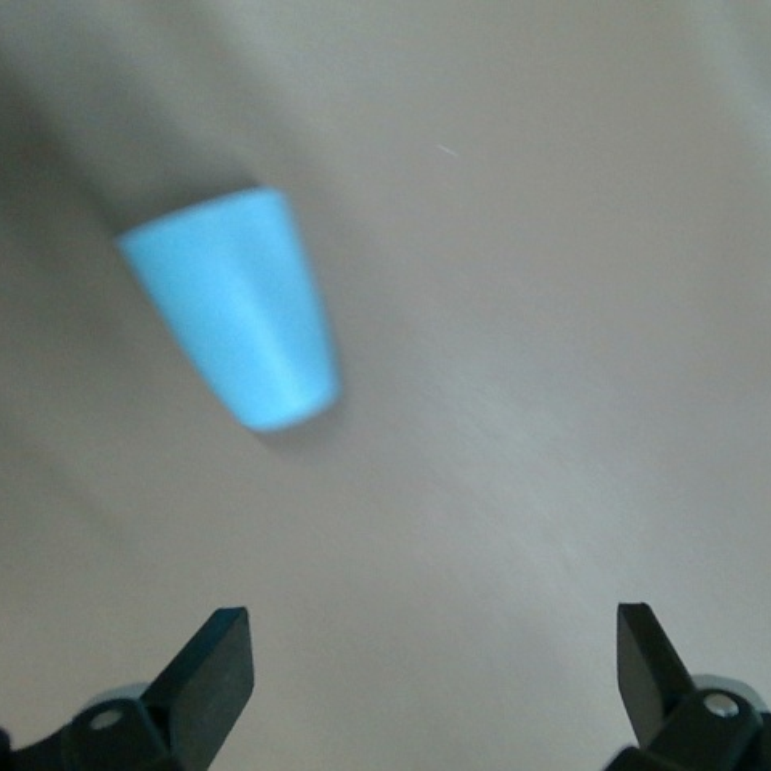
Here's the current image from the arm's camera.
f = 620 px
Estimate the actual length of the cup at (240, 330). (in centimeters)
It's about 12.0 cm long.
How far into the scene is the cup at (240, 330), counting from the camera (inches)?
Estimated at 12.5 in.
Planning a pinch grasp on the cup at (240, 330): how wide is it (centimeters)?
roughly 7.6 cm
